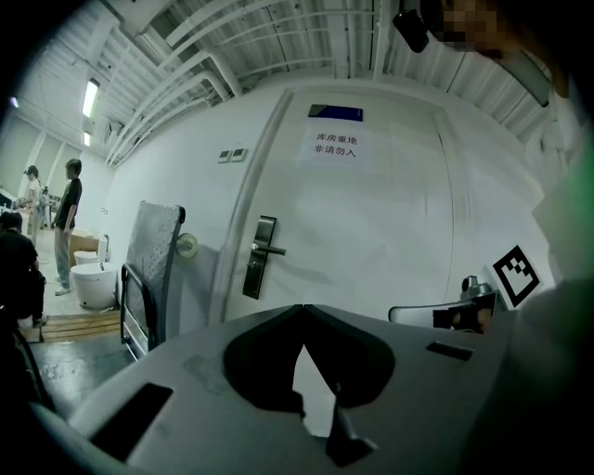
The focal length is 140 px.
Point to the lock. <259, 257>
